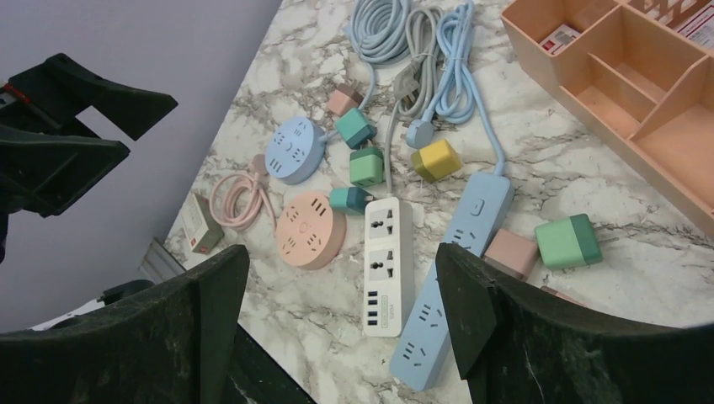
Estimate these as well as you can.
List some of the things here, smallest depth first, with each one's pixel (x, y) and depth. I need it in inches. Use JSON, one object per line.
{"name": "green cube", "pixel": [572, 241], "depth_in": 12.4}
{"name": "pink cube", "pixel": [514, 254], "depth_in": 13.4}
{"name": "blue power strip", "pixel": [418, 360], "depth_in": 14.2}
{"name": "yellow cube", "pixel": [437, 160], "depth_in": 16.0}
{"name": "white power strip", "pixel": [388, 266], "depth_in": 16.2}
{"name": "teal plug adapter", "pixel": [354, 200], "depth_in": 18.0}
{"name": "green cube", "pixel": [366, 165], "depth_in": 18.9}
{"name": "pink round power socket", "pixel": [310, 233], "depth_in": 19.6}
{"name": "green cube", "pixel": [354, 129], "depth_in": 20.0}
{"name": "pink cube", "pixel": [344, 98], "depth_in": 21.5}
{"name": "blue round power socket", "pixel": [296, 149], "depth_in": 22.5}
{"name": "beige small box", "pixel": [202, 231], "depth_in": 25.5}

